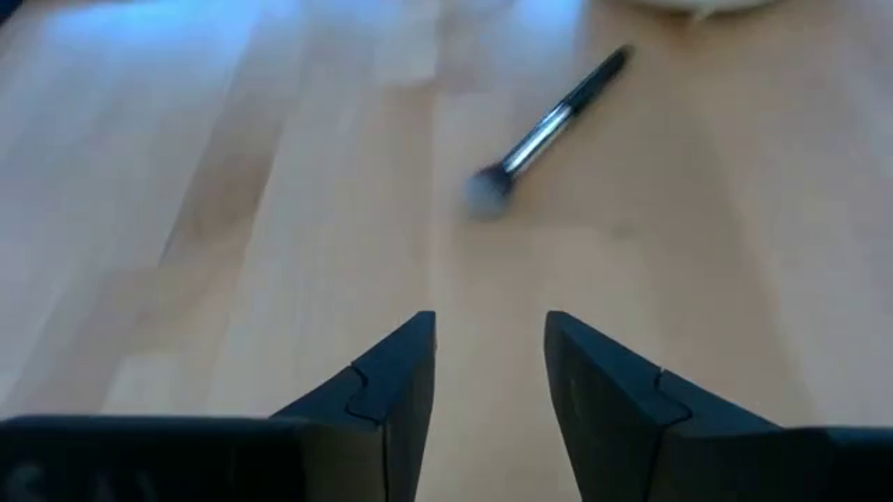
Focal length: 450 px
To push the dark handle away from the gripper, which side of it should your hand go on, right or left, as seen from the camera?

left

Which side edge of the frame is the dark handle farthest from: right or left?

left

